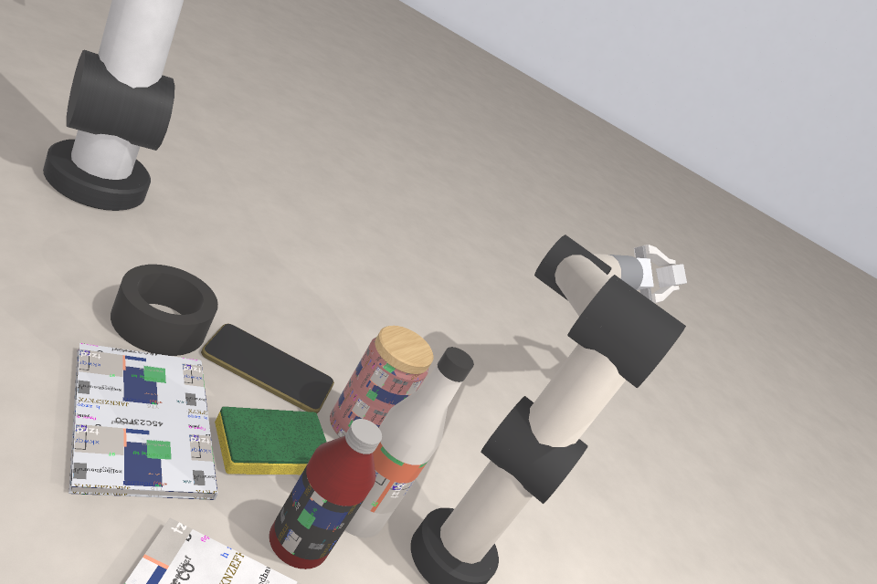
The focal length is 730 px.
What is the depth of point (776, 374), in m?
1.805
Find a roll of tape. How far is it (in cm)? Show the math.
Location: (155, 323)
Edges: (116, 294), (209, 326)
Apparent size = sqrt((209 - 116)^2 + (326 - 294)^2) = 98 px
Real size: about 10.5 cm
Distance from the camera = focal length * real size / apparent size = 730 * 10.5 / 98 = 78.2 cm
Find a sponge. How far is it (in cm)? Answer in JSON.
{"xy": [267, 440], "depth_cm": 77.2}
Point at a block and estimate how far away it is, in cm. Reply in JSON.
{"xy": [671, 276], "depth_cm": 111.7}
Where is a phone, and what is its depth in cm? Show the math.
Location: (269, 368)
Edges: (212, 337), (325, 397)
Apparent size = sqrt((325 - 212)^2 + (397 - 337)^2) = 128 px
Real size: about 15.5 cm
Distance from the camera = focal length * real size / apparent size = 730 * 15.5 / 128 = 88.4 cm
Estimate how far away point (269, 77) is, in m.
1.766
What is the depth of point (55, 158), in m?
0.984
